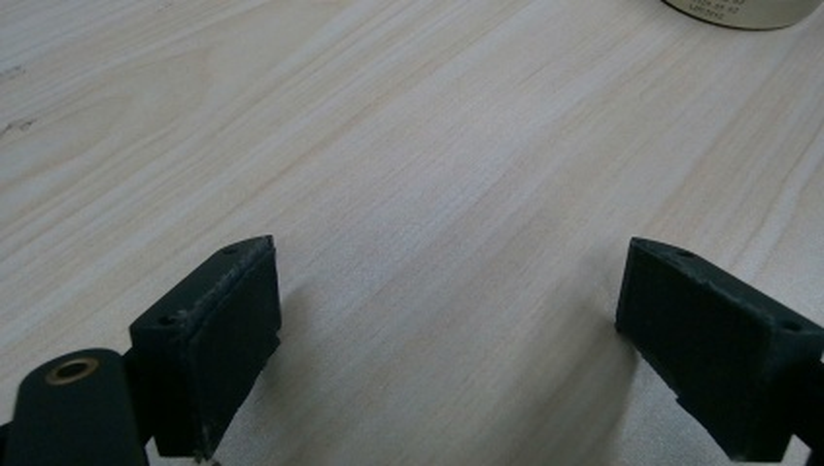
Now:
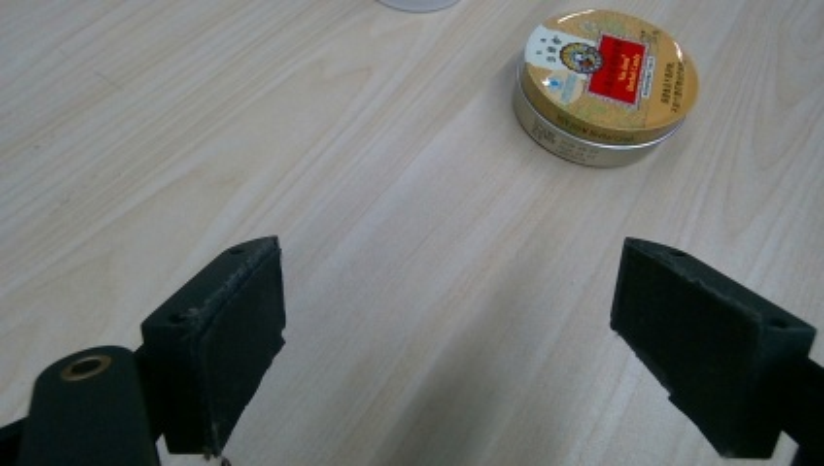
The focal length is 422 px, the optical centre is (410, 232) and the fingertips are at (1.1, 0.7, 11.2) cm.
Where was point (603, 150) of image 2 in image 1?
[751, 0]
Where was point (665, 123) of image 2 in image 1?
out of view
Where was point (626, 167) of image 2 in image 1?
[772, 33]
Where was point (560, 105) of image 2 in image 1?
out of view
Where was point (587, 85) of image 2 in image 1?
out of view
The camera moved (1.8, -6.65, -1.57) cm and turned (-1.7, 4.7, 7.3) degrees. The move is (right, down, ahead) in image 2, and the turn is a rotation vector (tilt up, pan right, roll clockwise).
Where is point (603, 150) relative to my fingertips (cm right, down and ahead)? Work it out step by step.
Match in image 1: (751, 0)
Lens distortion: small
Corrected for the turn = (751, 0) rotated by (1.7, -4.7, -7.3) degrees = (672, -41)
Disparity in y = -41 - 150 = -191 px
Pixels from centre = -41 - 232 = -273 px
Depth = (focal length * move down - pixels from centre * move ahead) / disparity = (422 * (-6.65) - (-273) * (-1.57)) / (-191) = (-2806.3 - 428.61) / (-191) = -3234.91 / (-191) = 16.9 cm
Right of the camera = (x - centre x) * depth / focal length = (603 - 410) * 16.9 / 422 = 7.7 cm
Down from the camera = (y - centre y) * depth / focal length = (150 - 232) * 16.9 / 422 = -3.3 cm
From the fingertips = (right, down, depth) - fingertips = (7.7, -3.3, 16.9) - (1.1, 0.7, 11.2) = (6.6, -4.0, 5.7) cm
Is that point where the fingertips would close? no
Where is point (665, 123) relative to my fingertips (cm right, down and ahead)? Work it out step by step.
Match in image 1: out of view, so can't triangulate
Depth by eye: about 15.7 cm
Right of the camera = (x - centre x) * depth / focal length = (665 - 410) * 15.7 / 422 = 9.5 cm
Down from the camera = (y - centre y) * depth / focal length = (123 - 232) * 15.7 / 422 = -4.1 cm
From the fingertips = (right, down, depth) - fingertips = (9.5, -4.1, 15.7) - (1.1, 0.7, 11.2) = (8.4, -4.8, 4.5) cm
Is that point where the fingertips would close? no
